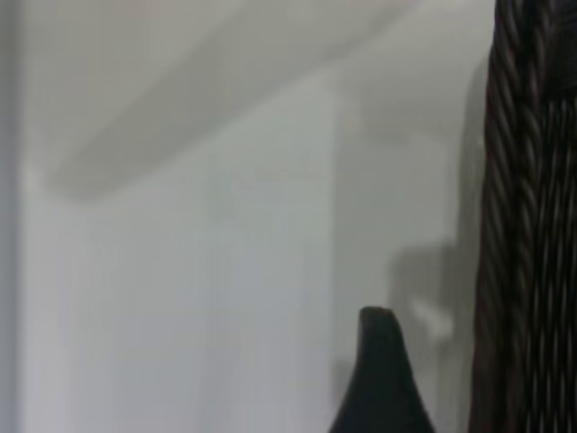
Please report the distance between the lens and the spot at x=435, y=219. 28.7 centimeters
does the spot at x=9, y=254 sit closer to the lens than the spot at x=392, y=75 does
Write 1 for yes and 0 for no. 0
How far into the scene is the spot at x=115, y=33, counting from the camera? 34.5 centimeters
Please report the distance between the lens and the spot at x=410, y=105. 29.3 centimeters
